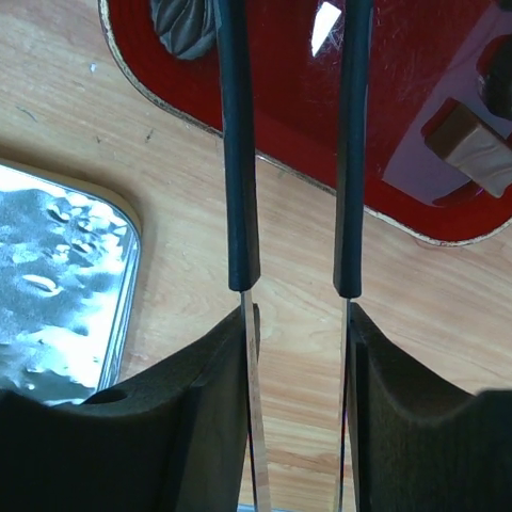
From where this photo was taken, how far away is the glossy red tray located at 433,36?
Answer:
About 0.161 m.
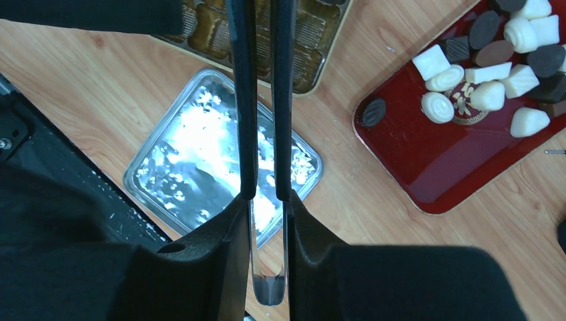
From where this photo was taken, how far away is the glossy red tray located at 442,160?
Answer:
About 0.336 m.
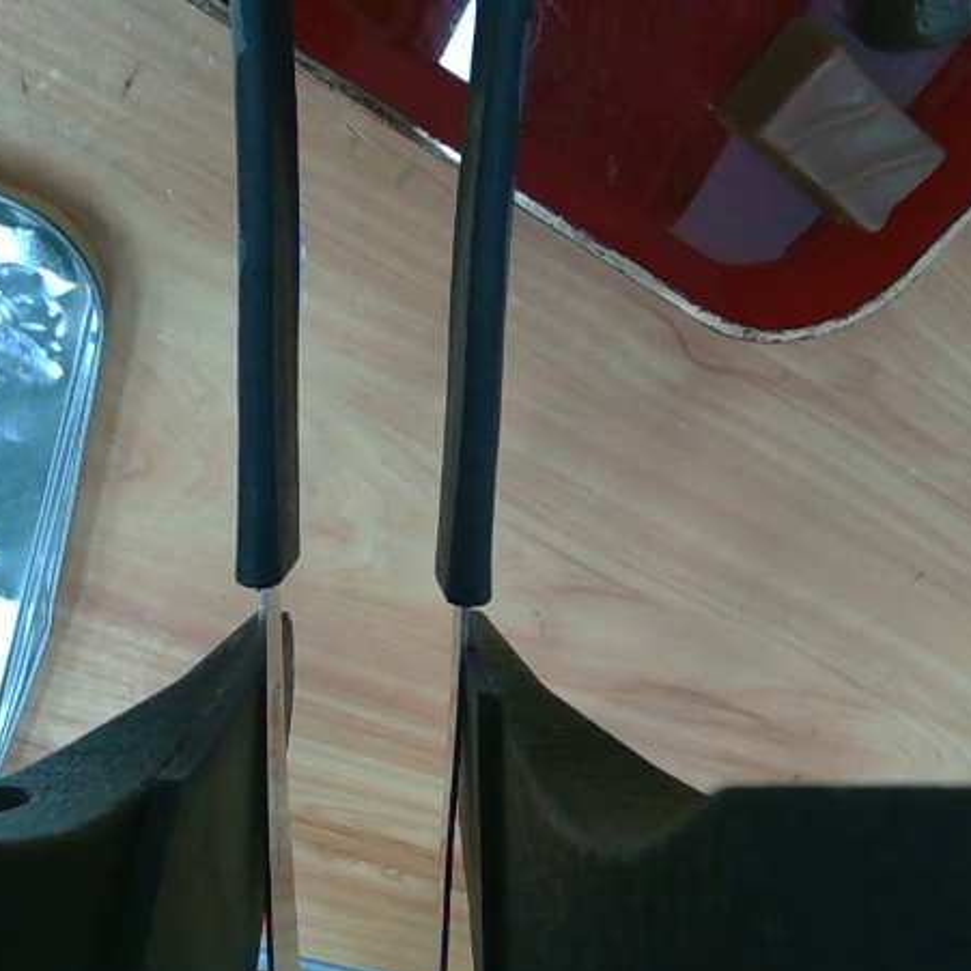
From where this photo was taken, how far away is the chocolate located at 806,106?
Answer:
About 0.158 m.
